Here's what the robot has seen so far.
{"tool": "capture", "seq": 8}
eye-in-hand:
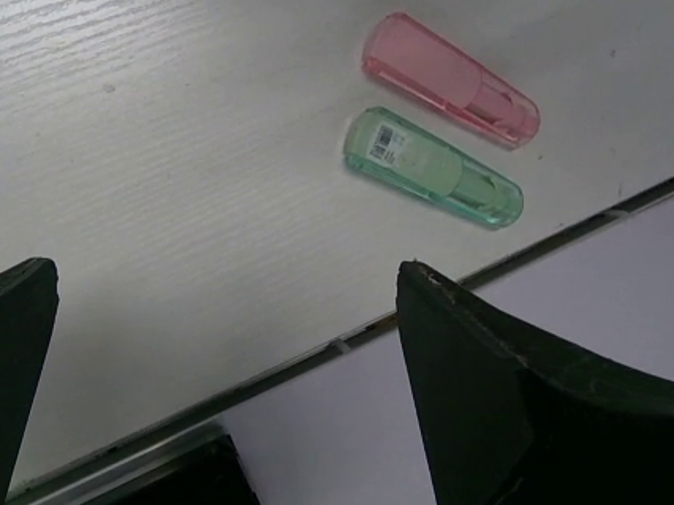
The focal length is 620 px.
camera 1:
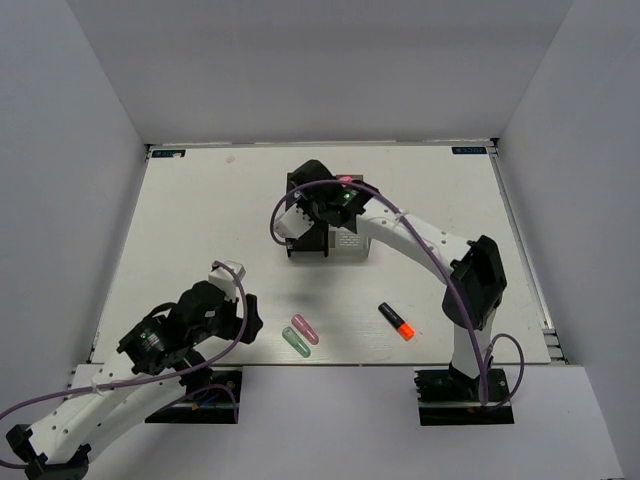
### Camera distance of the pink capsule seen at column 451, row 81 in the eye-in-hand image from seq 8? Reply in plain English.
Roughly 258mm from the viewpoint.

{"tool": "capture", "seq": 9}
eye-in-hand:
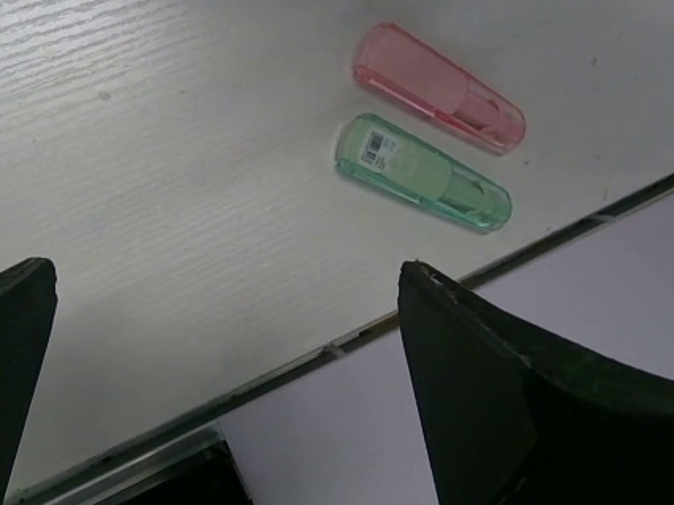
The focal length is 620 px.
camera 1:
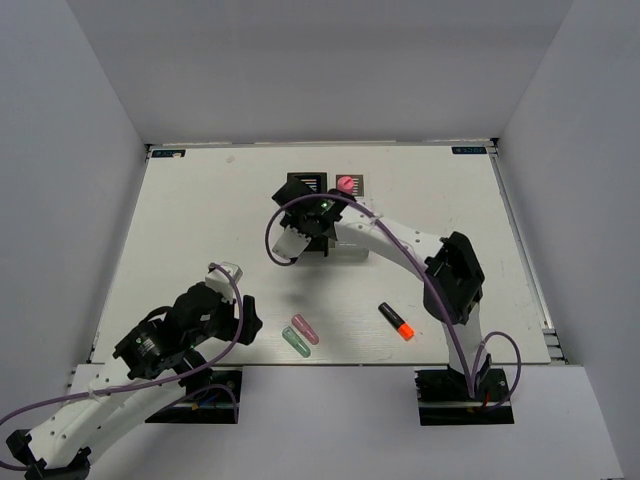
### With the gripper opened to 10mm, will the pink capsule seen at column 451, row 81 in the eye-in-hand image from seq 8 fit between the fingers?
No

